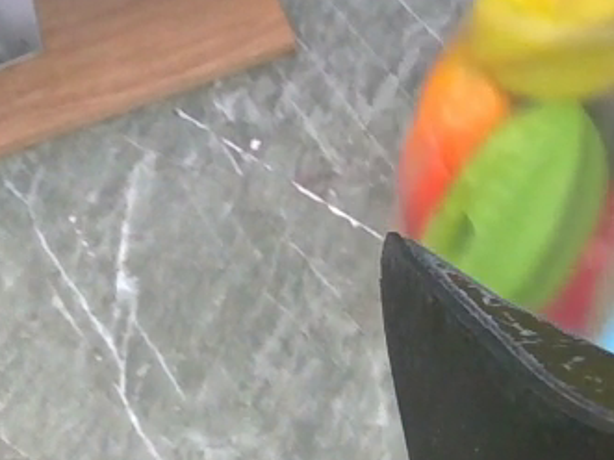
<question>Who is nearer to the camera, the point at (260, 286) or the point at (297, 15)? Answer in a sentence.</question>
<answer>Comparing how far the point at (260, 286) and the point at (297, 15) are from the camera, the nearer is the point at (260, 286).</answer>
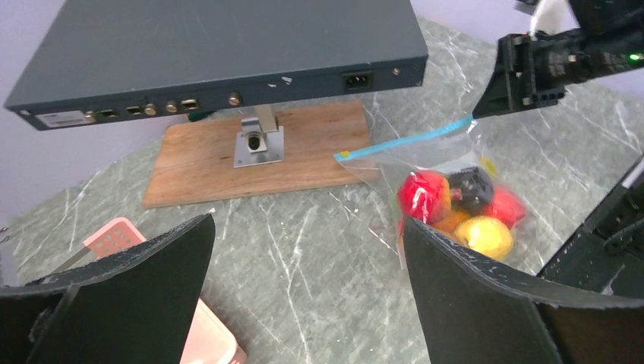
<question>Who is nearer to the camera, the point at (449, 120) or the point at (320, 233)? Answer in a sentence.</question>
<answer>Comparing how far the point at (449, 120) and the point at (320, 233) are from the camera, the nearer is the point at (320, 233).</answer>
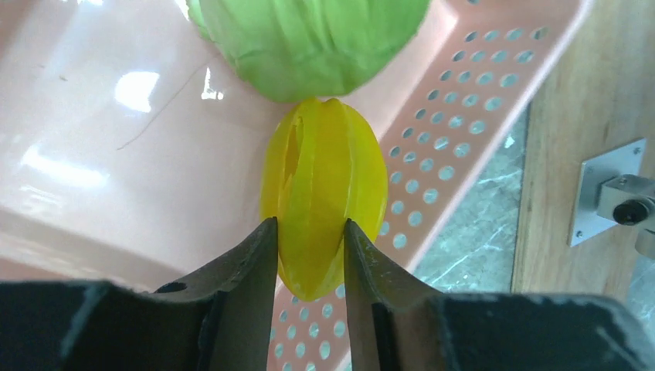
<question>Who is nearer to the camera, the point at (114, 137) or the point at (273, 129)? Answer in a sentence.</question>
<answer>Comparing how far the point at (114, 137) and the point at (273, 129) are from the camera, the nearer is the point at (114, 137).</answer>
